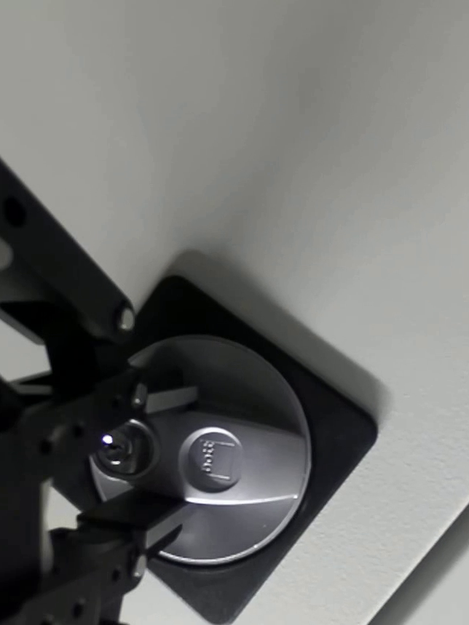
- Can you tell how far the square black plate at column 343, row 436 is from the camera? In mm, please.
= 157
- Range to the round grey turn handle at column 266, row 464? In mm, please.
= 156
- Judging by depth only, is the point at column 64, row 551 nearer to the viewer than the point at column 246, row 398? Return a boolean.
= True
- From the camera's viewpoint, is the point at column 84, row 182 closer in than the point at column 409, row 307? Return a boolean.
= False
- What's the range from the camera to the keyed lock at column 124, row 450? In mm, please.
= 159
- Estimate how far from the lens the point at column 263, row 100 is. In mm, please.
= 172
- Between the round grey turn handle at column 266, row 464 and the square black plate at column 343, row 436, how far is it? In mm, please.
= 26
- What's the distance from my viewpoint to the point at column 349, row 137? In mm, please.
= 166
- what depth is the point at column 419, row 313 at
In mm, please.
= 158
